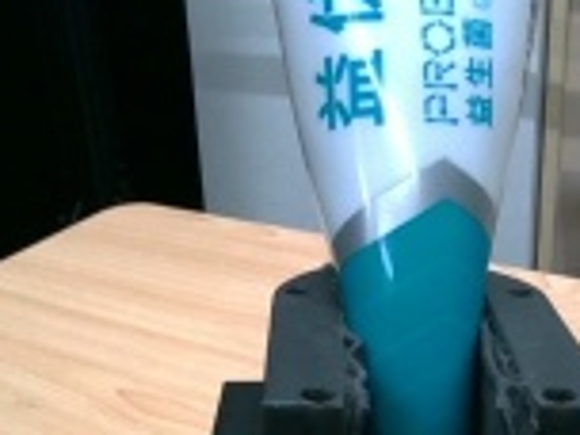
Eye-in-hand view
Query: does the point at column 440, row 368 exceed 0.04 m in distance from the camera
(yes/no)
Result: Yes
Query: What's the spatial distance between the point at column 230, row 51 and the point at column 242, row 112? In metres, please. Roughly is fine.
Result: About 0.12 m, straight-line.
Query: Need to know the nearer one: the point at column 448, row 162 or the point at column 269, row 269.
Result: The point at column 448, row 162, I think.
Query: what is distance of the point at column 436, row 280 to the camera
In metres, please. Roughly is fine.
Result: Roughly 0.09 m.
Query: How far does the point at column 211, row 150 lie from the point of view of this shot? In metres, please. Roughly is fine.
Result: Depth: 1.77 m.
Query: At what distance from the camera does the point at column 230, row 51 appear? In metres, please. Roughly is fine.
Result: Its depth is about 1.66 m.
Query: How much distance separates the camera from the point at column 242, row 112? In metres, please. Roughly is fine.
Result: 1.69 m from the camera.
